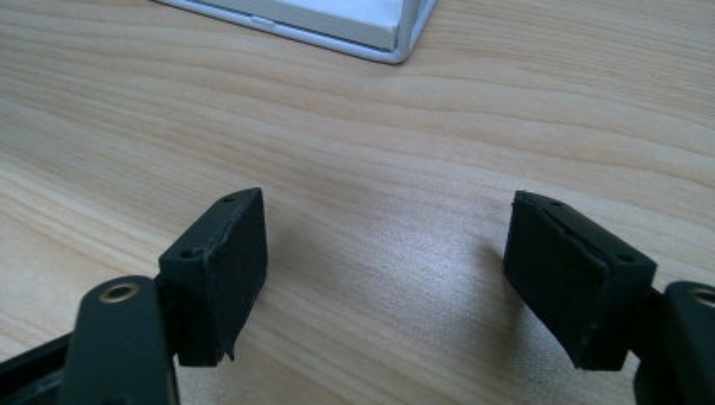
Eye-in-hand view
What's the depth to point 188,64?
Roughly 14.3 centimetres.
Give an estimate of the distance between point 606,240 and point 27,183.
Roughly 16.0 centimetres.
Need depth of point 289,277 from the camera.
Roughly 10.3 centimetres.
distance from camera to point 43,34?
Roughly 15.1 centimetres.
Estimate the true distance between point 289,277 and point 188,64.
Roughly 9.7 centimetres.
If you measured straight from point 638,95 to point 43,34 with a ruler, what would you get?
Roughly 23.8 centimetres.
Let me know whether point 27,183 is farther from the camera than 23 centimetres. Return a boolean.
False
